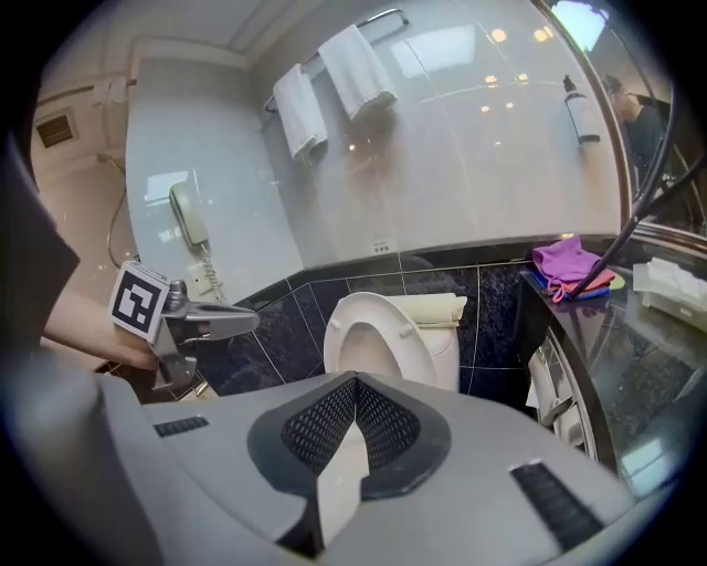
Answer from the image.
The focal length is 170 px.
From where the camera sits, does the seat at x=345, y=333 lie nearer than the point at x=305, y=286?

yes

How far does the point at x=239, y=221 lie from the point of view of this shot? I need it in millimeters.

521

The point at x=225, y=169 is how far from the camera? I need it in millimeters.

456

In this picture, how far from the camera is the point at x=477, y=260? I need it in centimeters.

39.7

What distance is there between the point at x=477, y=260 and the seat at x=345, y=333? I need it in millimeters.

433

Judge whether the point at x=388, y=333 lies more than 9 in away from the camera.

yes

